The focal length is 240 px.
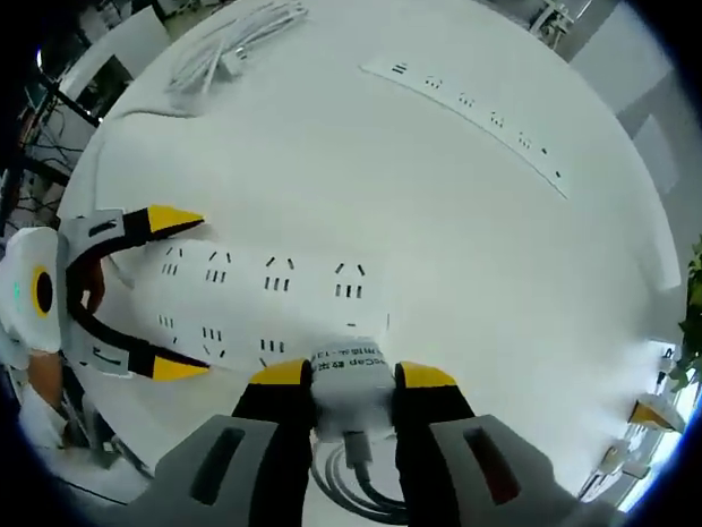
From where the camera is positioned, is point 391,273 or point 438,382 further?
point 391,273

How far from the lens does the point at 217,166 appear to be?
18.3 centimetres

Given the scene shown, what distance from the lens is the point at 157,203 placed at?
0.178 metres

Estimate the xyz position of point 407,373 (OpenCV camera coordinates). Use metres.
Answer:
(0.024, 0.047, 0.092)

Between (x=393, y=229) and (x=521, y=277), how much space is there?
12.9cm

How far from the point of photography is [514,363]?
0.169 metres

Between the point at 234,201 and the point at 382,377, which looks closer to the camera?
the point at 382,377

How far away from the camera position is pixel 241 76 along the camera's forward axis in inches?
7.83

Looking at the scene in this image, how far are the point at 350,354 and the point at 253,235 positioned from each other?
12.2 centimetres

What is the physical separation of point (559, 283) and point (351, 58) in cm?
34.3

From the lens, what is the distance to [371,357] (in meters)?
0.103

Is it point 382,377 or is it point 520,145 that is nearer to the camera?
point 382,377

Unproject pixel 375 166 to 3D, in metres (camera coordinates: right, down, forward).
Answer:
(0.020, -0.081, 0.186)

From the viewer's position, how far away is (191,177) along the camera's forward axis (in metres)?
0.181

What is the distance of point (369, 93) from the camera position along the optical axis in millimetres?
197

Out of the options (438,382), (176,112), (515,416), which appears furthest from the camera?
(176,112)

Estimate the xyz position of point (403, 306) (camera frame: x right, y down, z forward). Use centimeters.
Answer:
(3.9, 3.2, 17.3)

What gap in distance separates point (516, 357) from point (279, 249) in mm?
229

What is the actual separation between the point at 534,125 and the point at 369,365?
1.118ft

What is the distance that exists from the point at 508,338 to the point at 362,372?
159 millimetres

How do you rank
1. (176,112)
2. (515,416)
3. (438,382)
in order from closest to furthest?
1. (438,382)
2. (515,416)
3. (176,112)

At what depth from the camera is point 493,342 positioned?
0.171 m

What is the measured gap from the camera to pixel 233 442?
0.160 feet
